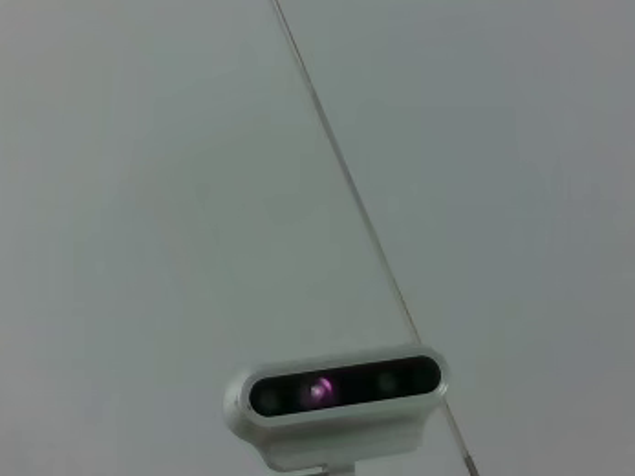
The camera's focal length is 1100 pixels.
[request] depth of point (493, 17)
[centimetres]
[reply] 88.2 cm from the camera.
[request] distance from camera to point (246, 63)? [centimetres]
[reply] That's 88.4 cm.
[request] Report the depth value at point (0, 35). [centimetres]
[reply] I'd say 89.0 cm.
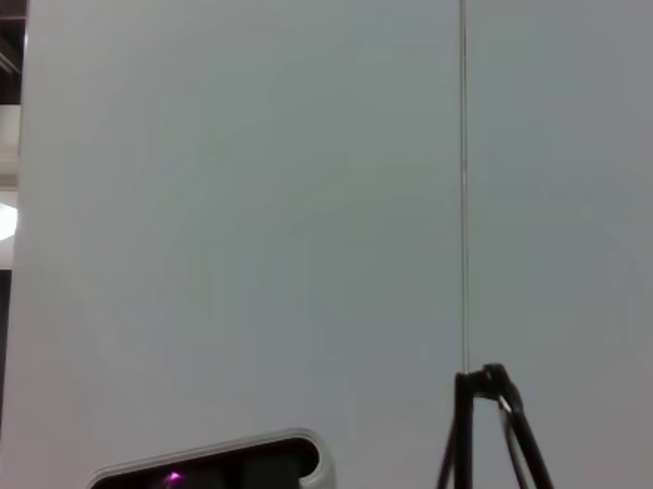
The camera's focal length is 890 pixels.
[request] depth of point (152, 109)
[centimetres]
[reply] 81.1 cm from the camera.
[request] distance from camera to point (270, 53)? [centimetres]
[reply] That's 80.4 cm.
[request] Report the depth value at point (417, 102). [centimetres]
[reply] I'd say 78.3 cm.
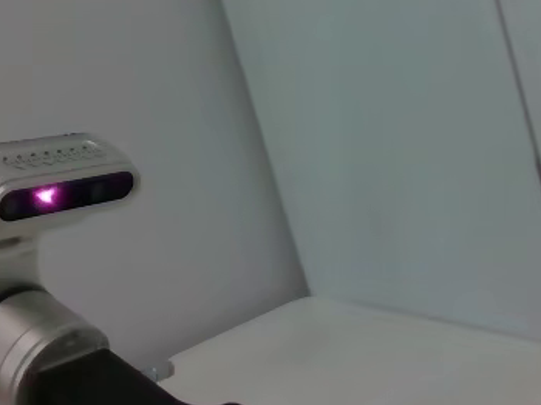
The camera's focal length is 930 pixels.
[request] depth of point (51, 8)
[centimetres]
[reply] 98.3 cm from the camera.
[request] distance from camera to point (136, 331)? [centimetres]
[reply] That's 105.4 cm.
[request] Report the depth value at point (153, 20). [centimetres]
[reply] I'd say 103.6 cm.
